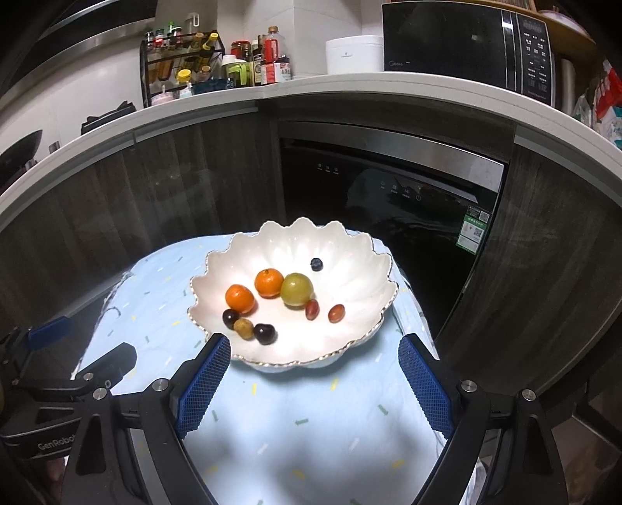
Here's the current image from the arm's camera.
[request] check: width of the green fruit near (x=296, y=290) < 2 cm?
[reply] Nope.
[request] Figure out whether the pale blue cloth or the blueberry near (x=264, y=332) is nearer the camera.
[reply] Looks like the pale blue cloth.
